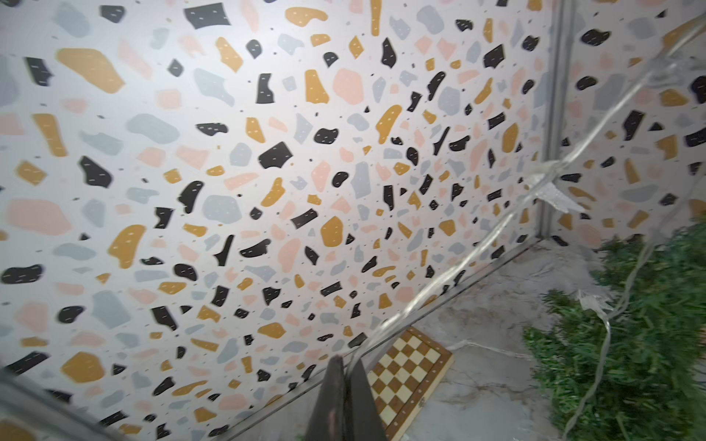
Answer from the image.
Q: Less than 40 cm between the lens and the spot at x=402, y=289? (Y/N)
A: N.
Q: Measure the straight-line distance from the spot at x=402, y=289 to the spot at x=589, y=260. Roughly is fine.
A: 50 cm.
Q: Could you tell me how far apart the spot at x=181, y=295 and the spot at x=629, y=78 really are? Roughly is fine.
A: 98 cm.
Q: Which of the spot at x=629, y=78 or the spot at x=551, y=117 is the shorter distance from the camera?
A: The spot at x=629, y=78.
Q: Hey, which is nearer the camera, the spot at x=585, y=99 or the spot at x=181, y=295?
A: The spot at x=181, y=295.
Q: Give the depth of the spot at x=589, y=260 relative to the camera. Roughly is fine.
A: 66 cm.
